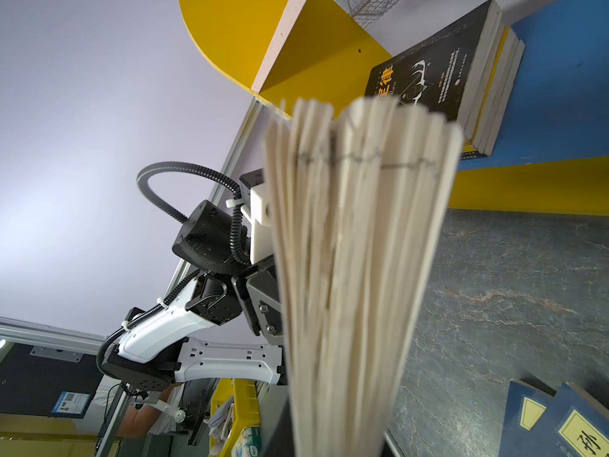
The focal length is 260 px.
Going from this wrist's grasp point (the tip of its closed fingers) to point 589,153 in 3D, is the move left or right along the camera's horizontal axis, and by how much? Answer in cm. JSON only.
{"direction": "right", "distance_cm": 24.9}

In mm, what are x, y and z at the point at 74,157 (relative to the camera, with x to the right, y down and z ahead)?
(-540, -158, 647)

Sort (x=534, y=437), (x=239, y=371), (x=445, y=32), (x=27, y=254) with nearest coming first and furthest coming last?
(x=534, y=437)
(x=445, y=32)
(x=239, y=371)
(x=27, y=254)

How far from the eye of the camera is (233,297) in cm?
34.2

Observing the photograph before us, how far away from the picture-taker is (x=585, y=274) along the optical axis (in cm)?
27.8

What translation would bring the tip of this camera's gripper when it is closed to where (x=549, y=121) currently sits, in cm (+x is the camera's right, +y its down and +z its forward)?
(24.5, -15.0, 14.4)

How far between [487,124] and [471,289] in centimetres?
24.2

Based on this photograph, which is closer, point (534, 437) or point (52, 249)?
point (534, 437)

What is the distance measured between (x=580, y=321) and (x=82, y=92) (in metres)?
0.976

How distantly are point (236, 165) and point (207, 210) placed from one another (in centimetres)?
46.9

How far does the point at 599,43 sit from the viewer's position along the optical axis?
0.220 metres

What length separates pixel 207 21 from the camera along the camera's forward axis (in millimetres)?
357

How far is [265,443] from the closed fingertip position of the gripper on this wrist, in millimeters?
873

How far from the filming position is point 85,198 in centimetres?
67.3

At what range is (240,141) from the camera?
2.363 feet

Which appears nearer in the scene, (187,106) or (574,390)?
(574,390)

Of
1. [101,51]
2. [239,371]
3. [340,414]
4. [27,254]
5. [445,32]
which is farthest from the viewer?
[27,254]

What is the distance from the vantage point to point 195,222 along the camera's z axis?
11.62 inches

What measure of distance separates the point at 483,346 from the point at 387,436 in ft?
0.721

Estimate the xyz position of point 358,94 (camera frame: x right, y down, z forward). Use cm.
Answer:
(9.8, -22.5, 44.5)

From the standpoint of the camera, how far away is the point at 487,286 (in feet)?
1.218

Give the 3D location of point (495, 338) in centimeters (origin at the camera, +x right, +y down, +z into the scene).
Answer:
(26.9, 14.4, 34.1)

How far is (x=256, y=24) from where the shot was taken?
1.237 feet

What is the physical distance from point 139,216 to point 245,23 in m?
0.548

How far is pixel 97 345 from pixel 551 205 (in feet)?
3.470

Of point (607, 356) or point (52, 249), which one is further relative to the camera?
point (52, 249)

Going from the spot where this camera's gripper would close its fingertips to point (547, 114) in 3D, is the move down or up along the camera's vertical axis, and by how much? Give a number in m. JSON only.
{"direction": "up", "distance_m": 0.159}
